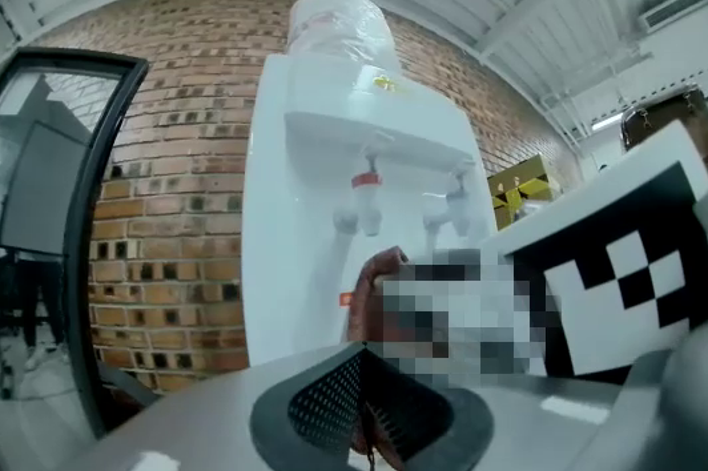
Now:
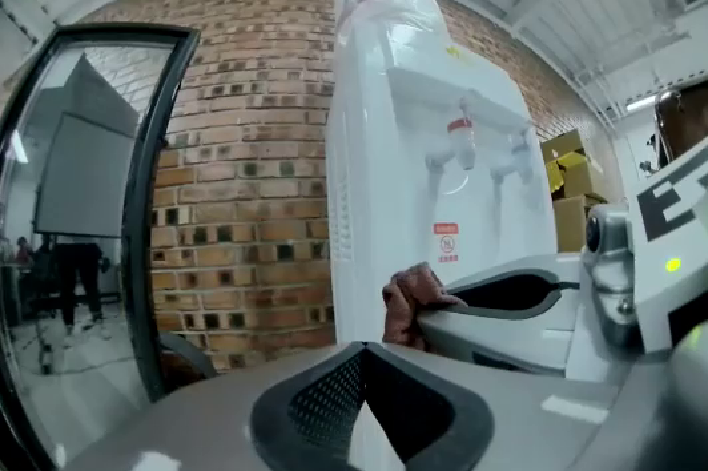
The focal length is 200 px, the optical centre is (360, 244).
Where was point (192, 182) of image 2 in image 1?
[141, 215]
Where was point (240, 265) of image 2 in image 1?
[185, 304]
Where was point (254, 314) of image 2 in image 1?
[201, 355]
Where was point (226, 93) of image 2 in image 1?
[181, 121]
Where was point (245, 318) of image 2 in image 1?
[192, 359]
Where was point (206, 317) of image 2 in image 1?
[155, 356]
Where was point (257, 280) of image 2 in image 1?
[203, 320]
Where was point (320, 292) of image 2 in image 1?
hidden
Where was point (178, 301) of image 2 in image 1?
[128, 338]
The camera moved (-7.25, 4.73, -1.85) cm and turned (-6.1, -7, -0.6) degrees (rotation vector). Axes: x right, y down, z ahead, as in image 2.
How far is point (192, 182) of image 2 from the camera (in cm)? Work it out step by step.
Same point in image 1: (141, 215)
Lens distortion: too large to triangulate
Depth ≈ 46.2 cm
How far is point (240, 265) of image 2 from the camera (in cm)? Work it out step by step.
Same point in image 1: (185, 304)
Lens distortion: too large to triangulate
Depth ≈ 49.5 cm
